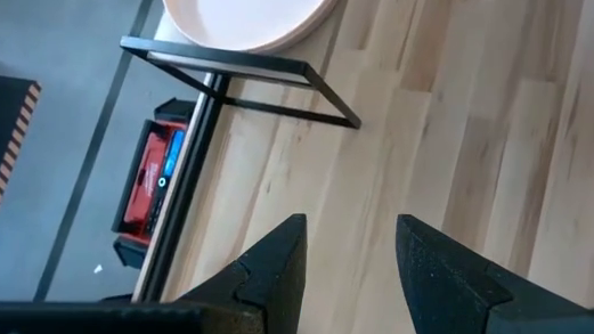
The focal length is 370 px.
Tell me the sideways offset of the cream-white plate at [245, 5] relative to the end effector. Report lengths in meters. 0.085 to the left
Which vertical way does the arm shift, in its camera's picture, to aim straight at the cream-white plate at [245, 5]? up
Along the approach direction, how far must the gripper still advance to reach the cream-white plate at [245, 5], in meters? 0.287
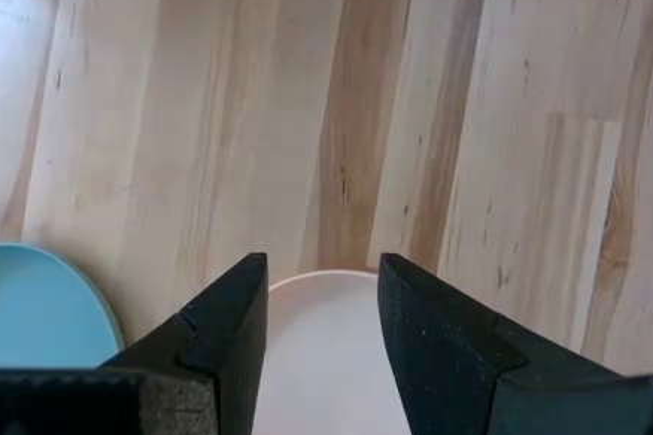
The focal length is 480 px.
Tell me the sideways offset of the pale blue plate at [15, 312] relative to the end effector. Report lengths in meters. 0.224 to the left
Which vertical way does the arm shift, in its camera's picture, to aim straight at the white plate at [330, 411]? down
Along the approach direction, how far must the gripper still advance to reach the pale blue plate at [15, 312], in meters? 0.227
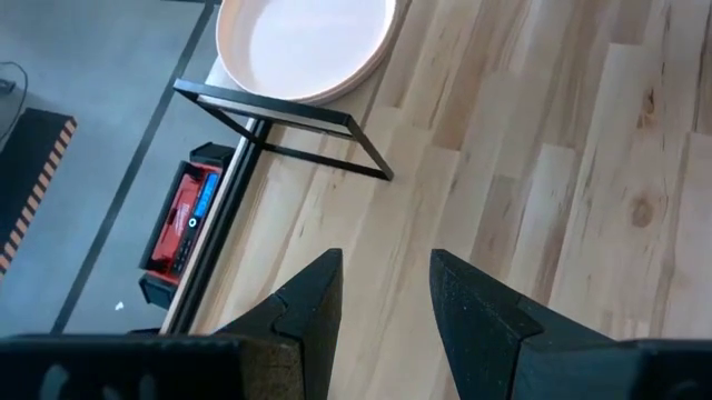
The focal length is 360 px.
Tell me the sideways offset of the cream-white plate at [303, 48] relative to the end effector. Report lengths in meters. 0.069 to the left
Which vertical way does the arm shift, in its camera's picture, to aim straight at the cream-white plate at [303, 48]? up
Along the approach direction, how far must the gripper still advance to reach the cream-white plate at [303, 48], in meters? 0.309
